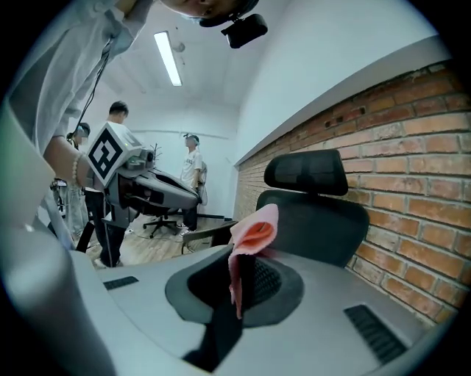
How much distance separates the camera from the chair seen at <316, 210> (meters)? 0.409
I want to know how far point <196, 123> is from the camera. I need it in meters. 2.597
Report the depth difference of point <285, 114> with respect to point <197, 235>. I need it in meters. -0.192
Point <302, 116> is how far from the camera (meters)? 0.518
